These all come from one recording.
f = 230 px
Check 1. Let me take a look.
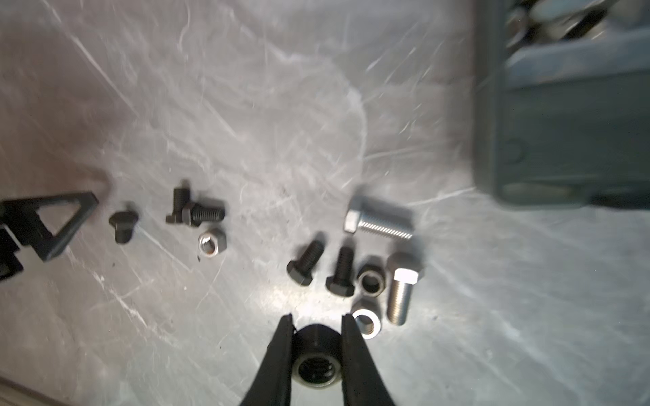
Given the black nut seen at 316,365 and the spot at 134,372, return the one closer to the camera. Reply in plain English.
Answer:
The black nut seen at 316,365, by the look of it.
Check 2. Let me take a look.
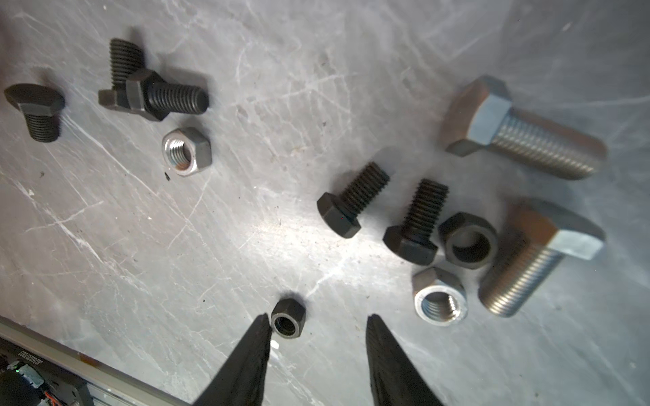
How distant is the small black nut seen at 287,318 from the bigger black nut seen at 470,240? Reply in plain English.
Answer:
The distance is about 11.1 cm.
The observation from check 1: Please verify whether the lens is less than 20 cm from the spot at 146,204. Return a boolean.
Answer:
false
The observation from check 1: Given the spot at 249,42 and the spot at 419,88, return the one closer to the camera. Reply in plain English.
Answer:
The spot at 419,88.
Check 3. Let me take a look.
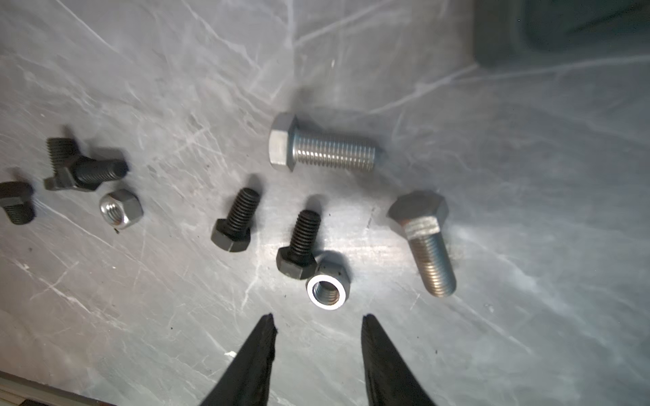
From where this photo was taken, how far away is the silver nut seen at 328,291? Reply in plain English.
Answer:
Looks like 14.1 cm.
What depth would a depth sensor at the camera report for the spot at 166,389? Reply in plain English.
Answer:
About 24.8 cm.
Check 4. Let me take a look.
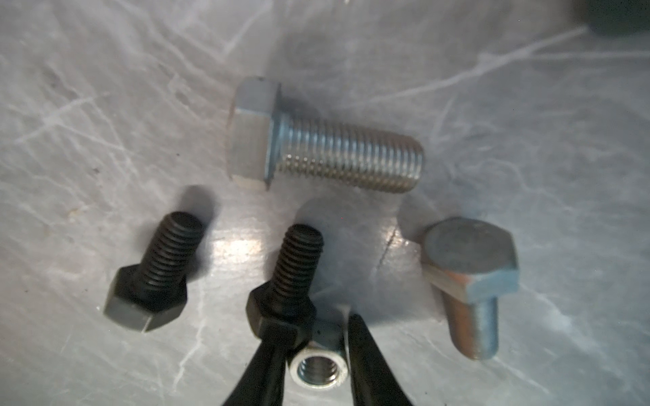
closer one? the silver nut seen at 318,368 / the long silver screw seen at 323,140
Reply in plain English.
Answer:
Closer: the long silver screw
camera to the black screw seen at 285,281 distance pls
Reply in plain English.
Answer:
7.3 cm from the camera.
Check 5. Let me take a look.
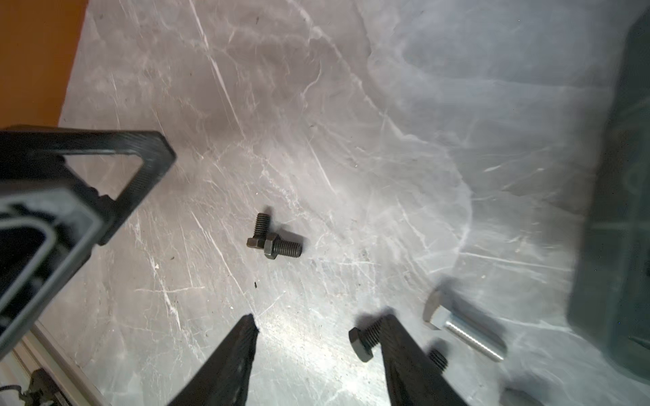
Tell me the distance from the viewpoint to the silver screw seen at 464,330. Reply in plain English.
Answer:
The silver screw seen at 464,330 sits about 15.7 cm away.
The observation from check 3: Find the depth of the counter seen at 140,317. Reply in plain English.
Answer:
Estimated at 21.6 cm.
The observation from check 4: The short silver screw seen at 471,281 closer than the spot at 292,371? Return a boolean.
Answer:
true
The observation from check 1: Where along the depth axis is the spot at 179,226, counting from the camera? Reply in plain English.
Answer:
Close to 24.4 cm.
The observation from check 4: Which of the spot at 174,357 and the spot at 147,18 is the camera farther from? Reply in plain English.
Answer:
the spot at 174,357
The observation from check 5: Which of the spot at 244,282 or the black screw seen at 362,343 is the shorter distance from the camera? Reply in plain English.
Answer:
That would be the black screw seen at 362,343.
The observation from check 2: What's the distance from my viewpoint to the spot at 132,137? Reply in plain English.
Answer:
Depth: 15.0 cm.
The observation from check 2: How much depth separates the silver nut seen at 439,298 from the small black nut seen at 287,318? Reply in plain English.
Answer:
About 2.6 cm.
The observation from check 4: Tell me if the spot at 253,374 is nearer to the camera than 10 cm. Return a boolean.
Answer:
true
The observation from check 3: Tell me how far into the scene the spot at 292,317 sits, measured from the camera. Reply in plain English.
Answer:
It's 16.6 cm away.
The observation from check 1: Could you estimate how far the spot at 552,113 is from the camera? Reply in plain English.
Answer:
Depth: 14.1 cm.
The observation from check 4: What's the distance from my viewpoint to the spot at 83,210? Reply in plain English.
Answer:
Somewhere near 8.2 cm.
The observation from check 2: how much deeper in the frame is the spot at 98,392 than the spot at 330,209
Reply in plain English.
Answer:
Around 19.2 cm deeper.
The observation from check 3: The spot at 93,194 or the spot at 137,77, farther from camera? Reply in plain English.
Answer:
The spot at 93,194 is further away.
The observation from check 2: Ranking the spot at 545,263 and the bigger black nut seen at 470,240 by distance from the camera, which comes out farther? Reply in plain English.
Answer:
It's the bigger black nut seen at 470,240.
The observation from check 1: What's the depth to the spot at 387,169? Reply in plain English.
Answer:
Roughly 17.6 cm.
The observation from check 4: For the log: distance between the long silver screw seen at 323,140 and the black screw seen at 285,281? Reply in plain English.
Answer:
It's about 4.4 cm.
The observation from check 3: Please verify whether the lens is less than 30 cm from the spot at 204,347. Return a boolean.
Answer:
true
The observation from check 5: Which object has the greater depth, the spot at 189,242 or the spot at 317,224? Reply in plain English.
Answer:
The spot at 189,242, it's more distant.
